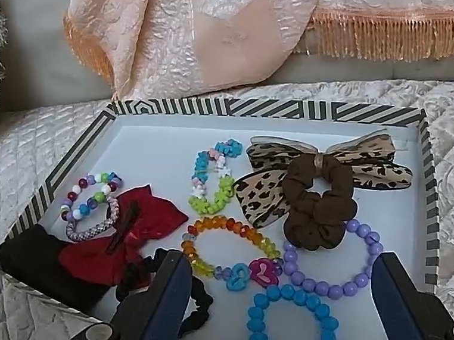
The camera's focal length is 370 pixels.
How much is the width of the brown scrunchie @ (317, 218)? Reply in plain English.
Answer:
The brown scrunchie @ (317, 218) is approximately 4.7 cm in width.
what is distance of the red bow @ (148, 216) to the camera
Reply in plain English.
Answer:
Seen from the camera, the red bow @ (148, 216) lies at a depth of 27.9 cm.
Is it the striped-rimmed white cardboard tray or the brown scrunchie @ (317, 218) that's closer to the camera? Reply in plain English.
Answer:
From the camera's viewpoint, the closer of the striped-rimmed white cardboard tray and the brown scrunchie @ (317, 218) is the brown scrunchie.
The leopard bow @ (369, 154) is how far from the camera? Reply in plain English.
Answer:
The leopard bow @ (369, 154) appears at a camera distance of 27.7 cm.
